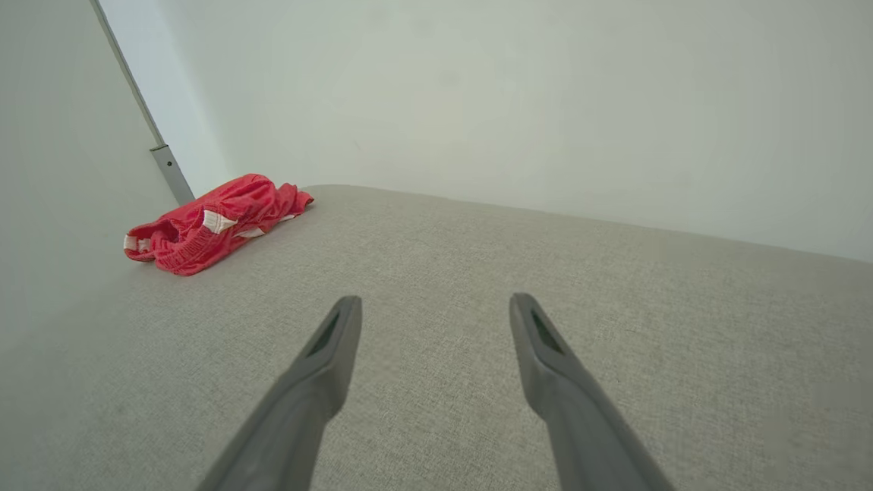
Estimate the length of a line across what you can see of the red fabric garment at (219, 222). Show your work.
Real span ≈ 19.4 cm
Opposite edges: (143, 260), (296, 186)
Span in pixels = √((296 - 143)² + (260 - 186)²) = 170 px
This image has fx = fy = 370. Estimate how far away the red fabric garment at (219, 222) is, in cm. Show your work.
Depth = focal length × real span / span in pixels = 370 × 19.4 / 170 = 42.2 cm
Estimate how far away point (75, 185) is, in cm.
80.5
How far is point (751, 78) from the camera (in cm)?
38.3
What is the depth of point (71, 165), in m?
0.791
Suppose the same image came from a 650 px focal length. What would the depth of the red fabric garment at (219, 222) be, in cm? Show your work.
Depth = focal length × real span / span in pixels = 650 × 19.4 / 170 = 74.2 cm
